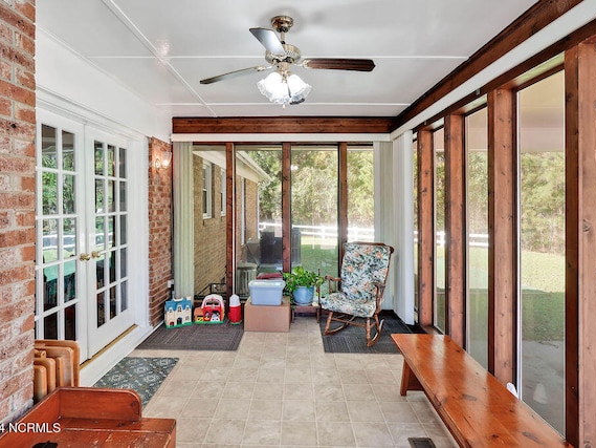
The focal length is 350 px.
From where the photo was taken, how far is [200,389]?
8.94 ft

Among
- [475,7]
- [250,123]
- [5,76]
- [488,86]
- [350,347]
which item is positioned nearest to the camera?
[5,76]

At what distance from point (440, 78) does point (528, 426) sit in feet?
8.93

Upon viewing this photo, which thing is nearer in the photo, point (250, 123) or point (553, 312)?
point (553, 312)

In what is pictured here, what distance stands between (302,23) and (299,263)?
3180 millimetres

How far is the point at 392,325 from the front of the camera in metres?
4.15

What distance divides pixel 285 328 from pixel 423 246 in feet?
5.95

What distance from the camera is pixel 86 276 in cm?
305

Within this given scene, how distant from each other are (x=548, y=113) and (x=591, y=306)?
1.20 metres

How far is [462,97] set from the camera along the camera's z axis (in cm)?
285

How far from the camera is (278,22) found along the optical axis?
2116 millimetres

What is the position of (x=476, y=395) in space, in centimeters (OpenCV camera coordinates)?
(97, 93, 190)

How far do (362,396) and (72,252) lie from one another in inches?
102

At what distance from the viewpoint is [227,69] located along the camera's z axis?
294 centimetres

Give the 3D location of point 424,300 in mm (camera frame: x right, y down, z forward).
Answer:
(1412, 852, 3886)

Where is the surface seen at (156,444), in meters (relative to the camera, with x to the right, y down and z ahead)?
(-0.54, 0.84, 1.33)

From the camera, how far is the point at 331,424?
2302 mm

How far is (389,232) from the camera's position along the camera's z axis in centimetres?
457

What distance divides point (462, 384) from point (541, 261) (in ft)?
3.03

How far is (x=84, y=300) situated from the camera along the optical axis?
3.02 metres

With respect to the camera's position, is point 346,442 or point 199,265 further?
point 199,265

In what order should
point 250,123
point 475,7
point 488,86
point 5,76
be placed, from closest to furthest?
point 5,76
point 475,7
point 488,86
point 250,123

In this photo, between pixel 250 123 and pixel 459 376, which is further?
pixel 250 123
